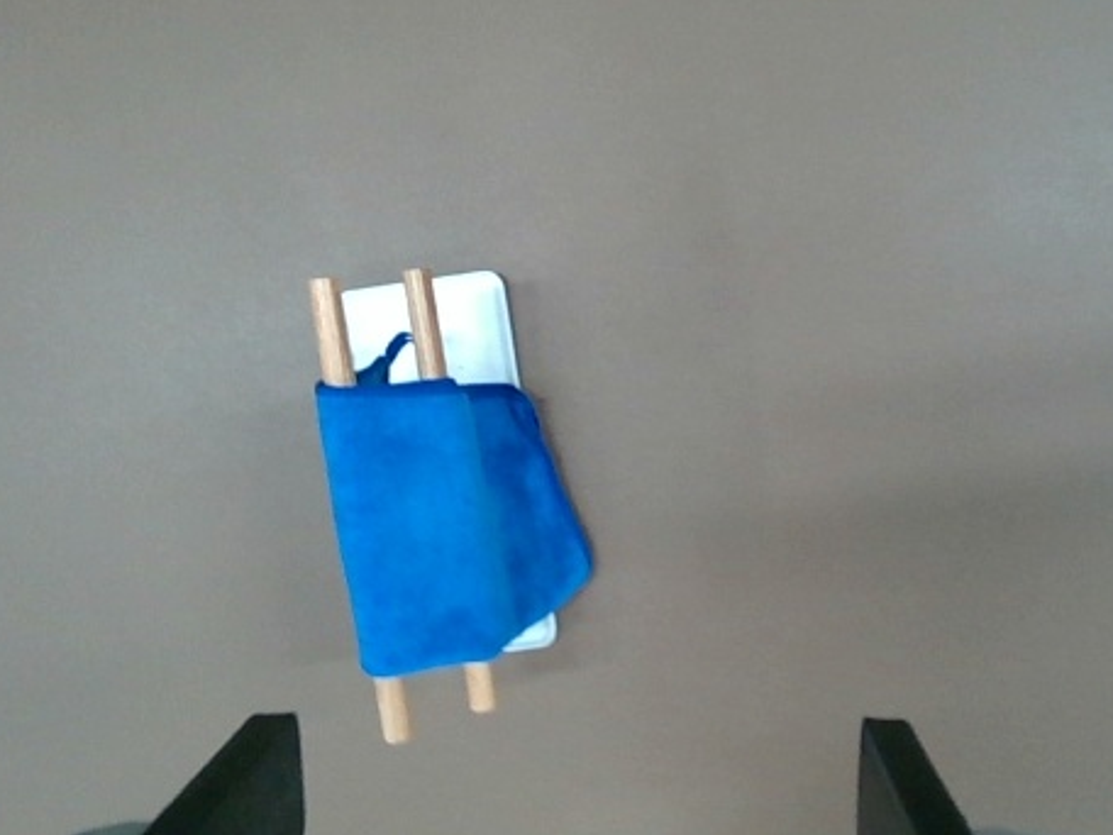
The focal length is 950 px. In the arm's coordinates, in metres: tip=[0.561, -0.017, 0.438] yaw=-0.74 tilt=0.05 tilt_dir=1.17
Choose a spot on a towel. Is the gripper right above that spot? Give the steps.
Towel: at (450, 521)
Where the gripper would land: (636, 485)
Offset right in the image ≈ -0.094 m
Offset up in the image ≈ -0.004 m
Image right, in the arm's axes = (cos(yaw), sin(yaw)) = (cos(-0.74), sin(-0.74)) = (0.738, -0.674)
Image up, in the arm's axes = (-sin(yaw), cos(yaw)) = (0.674, 0.738)
Move = offset right × image right + offset up × image up = -0.094 × (0.738, -0.674) + (-0.004) × (0.674, 0.738) = (-0.072, 0.060) m
Goal = tip + move = (0.561, -0.017) + (-0.072, 0.060) = (0.489, 0.043) m
Length of the move = √((-0.072)² + 0.060²) = 0.094 m
Lined up (within 0.02 m)? 0.094 ≥ 0.02, so no
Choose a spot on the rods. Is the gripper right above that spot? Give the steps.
Rods: at (394, 709)
Where the gripper would land: (636, 485)
Offset right in the image ≈ -0.132 m
Offset up in the image ≈ -0.107 m
Image right, in the arm's axes = (cos(yaw), sin(yaw)) = (cos(-0.74), sin(-0.74)) = (0.738, -0.674)
Image up, in the arm's axes = (-sin(yaw), cos(yaw)) = (0.674, 0.738)
Move = offset right × image right + offset up × image up = -0.132 × (0.738, -0.674) + (-0.107) × (0.674, 0.738) = (-0.170, 0.010) m
Goal = tip + move = (0.561, -0.017) + (-0.170, 0.010) = (0.391, -0.007) m
Length of the move = √((-0.170)² + 0.010²) = 0.170 m
Lined up (within 0.02 m)? 0.170 ≥ 0.02, so no
